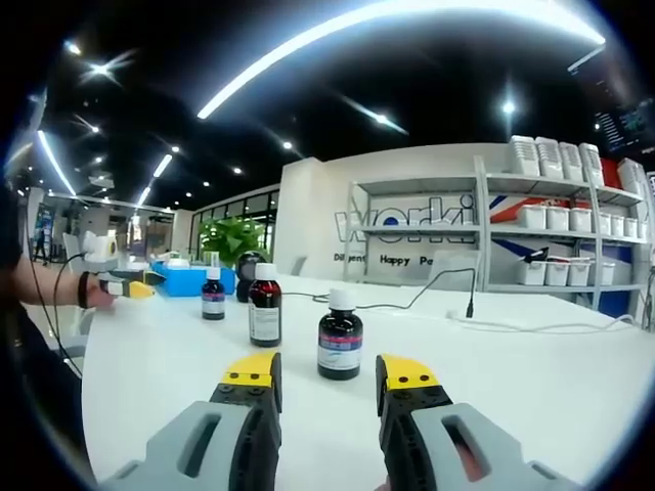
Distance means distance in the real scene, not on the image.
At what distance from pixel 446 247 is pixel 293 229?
2236 mm

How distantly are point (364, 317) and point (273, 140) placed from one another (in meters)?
3.640

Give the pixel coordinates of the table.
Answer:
[533, 380]

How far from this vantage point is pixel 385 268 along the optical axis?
2.779 m

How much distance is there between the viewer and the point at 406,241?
2.664 m

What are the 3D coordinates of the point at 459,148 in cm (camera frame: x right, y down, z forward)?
(168.2, -143.2, 238.4)

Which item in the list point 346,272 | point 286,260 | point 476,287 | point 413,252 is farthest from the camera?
point 286,260

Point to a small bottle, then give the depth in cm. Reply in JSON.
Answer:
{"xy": [213, 294], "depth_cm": 34.5}

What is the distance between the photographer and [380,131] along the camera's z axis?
2.886 m

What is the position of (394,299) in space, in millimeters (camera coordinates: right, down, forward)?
(203, 163, 730)

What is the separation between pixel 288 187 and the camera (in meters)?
3.472

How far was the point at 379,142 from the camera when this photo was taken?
3.004m

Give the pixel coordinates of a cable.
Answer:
(406, 306)

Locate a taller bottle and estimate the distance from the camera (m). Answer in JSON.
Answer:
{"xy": [266, 304], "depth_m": 0.265}

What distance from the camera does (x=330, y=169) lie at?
11.113 ft

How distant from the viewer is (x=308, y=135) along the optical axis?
312.2 cm

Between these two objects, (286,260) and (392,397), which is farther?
(286,260)

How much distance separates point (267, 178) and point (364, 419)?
4.847 meters

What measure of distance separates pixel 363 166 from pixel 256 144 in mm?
1957

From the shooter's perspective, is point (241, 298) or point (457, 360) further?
point (241, 298)

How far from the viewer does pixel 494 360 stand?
0.662ft
